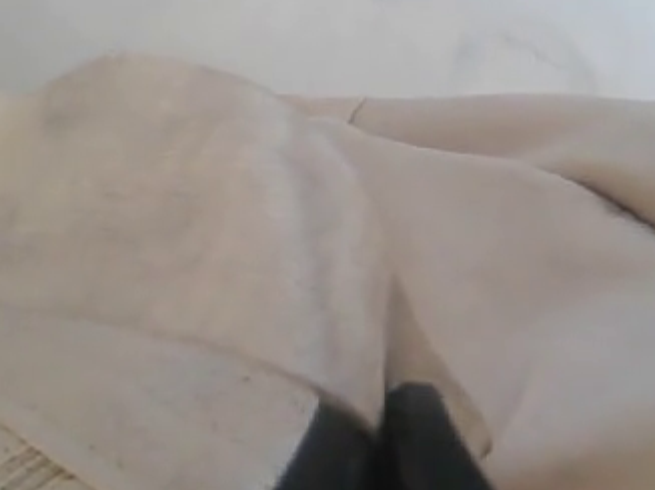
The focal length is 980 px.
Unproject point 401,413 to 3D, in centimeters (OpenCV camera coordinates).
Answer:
(0.8, 1.8, 10.7)

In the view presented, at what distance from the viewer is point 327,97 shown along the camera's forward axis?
1.252 ft

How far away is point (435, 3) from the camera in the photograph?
44.2 cm

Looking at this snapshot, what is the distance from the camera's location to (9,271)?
243mm

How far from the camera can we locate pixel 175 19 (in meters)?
0.366

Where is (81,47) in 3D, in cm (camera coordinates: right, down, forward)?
(-8.5, -6.8, 34.0)

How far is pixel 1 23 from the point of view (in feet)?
1.084

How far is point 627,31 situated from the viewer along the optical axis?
0.506 meters

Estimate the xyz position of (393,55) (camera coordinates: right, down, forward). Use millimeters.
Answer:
(28, -81, 414)

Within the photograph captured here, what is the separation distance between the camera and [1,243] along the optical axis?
245mm

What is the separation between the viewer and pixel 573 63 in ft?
1.551

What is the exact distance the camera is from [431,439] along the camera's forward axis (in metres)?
0.101
